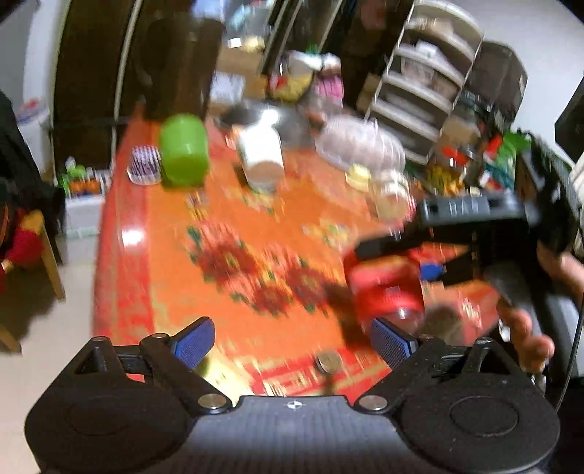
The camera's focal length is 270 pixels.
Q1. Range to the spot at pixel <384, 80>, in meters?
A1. 0.622 m

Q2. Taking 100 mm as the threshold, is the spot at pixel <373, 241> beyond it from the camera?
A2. Yep

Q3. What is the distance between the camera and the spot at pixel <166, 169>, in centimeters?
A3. 28.1 cm

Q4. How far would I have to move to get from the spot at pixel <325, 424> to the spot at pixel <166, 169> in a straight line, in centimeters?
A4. 30.8 cm

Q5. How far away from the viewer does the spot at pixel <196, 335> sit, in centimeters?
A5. 11.7 cm

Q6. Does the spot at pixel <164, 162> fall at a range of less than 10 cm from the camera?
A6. Nope

